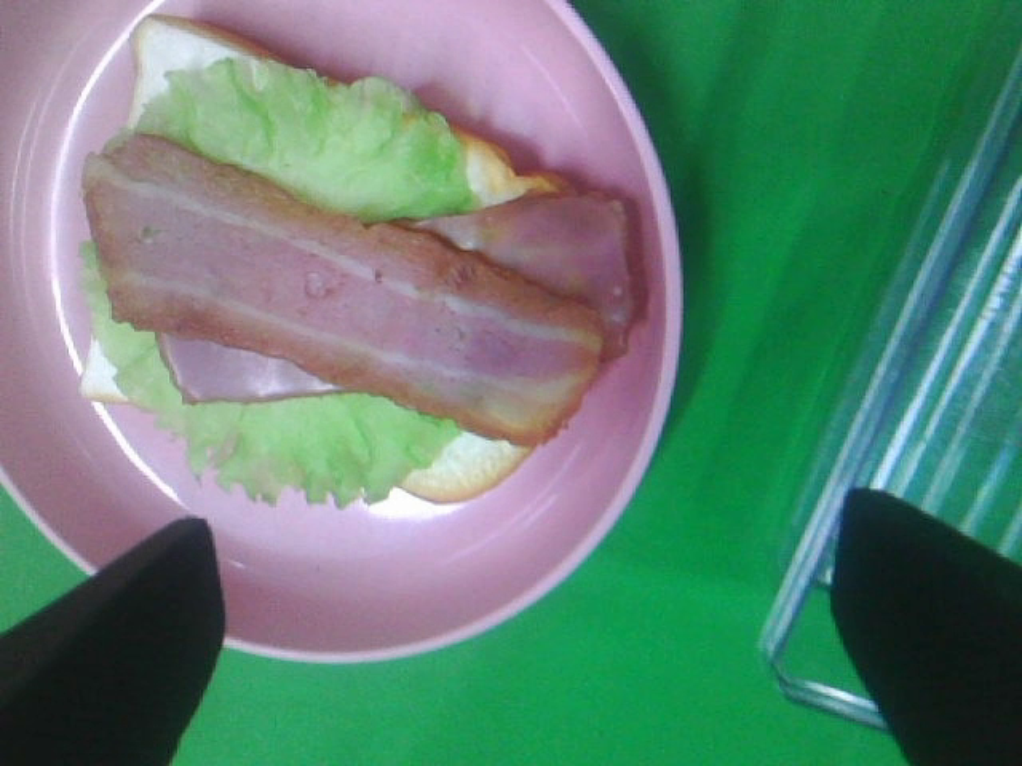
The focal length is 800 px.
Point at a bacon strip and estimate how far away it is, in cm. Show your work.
Location: (214, 256)
Edges: (86, 210), (587, 389)
Apparent size = √((587 − 86)² + (389 − 210)²) = 532 px
True size ≈ 13.0 cm
Distance = focal length × true size / apparent size = 800 × 13.0 / 532 = 19.5 cm
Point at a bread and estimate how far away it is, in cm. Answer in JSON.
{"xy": [473, 463], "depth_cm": 21.0}
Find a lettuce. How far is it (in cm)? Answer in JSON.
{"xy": [360, 150], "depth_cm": 19.2}
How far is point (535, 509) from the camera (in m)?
0.222
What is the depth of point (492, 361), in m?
0.197
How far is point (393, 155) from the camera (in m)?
0.191
